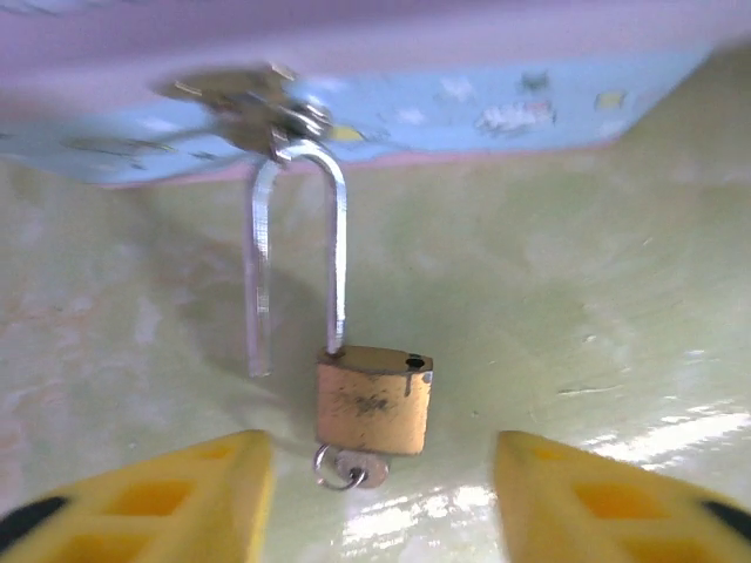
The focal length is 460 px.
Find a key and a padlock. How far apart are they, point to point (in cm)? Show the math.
Key: pixel (346, 469), depth ≈ 13.4 cm
Padlock: pixel (372, 400), depth ≈ 11.7 cm
Offset in the image plane ≈ 2.6 cm
Depth offset = 13.4 - 11.7 = 1.7 cm
Total distance = sqrt(offset in the image plane^2 + depth offset^2) = sqrt(2.6^2 + 1.7^2) = 3.1 cm
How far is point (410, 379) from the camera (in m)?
0.114
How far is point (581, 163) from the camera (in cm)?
12.6
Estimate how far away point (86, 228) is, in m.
0.150
